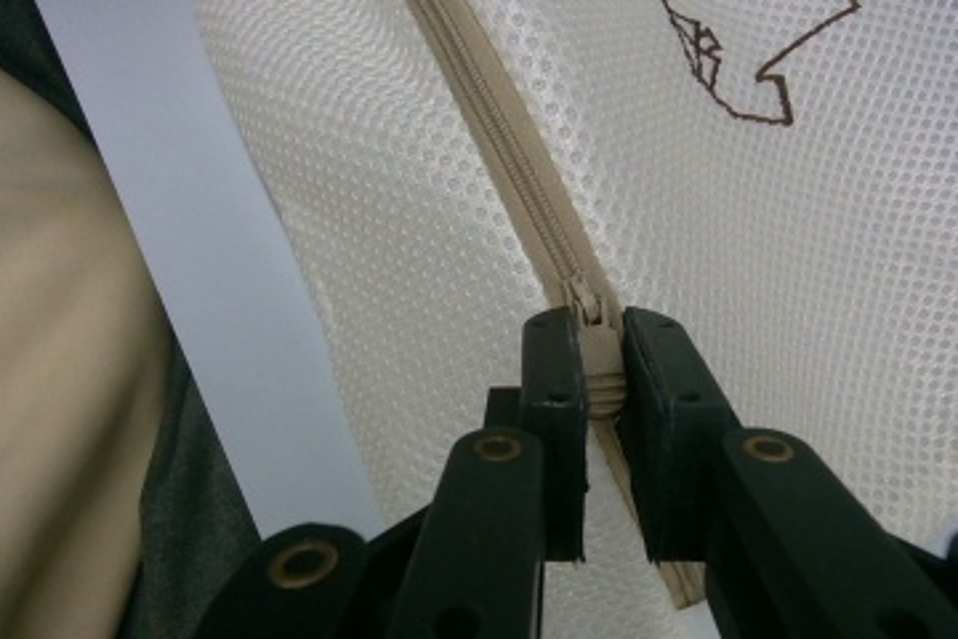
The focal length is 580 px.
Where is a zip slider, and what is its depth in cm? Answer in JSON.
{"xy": [600, 350], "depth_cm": 9.6}
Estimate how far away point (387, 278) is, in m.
0.13
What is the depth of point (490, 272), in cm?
11.1
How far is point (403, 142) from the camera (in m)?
0.12
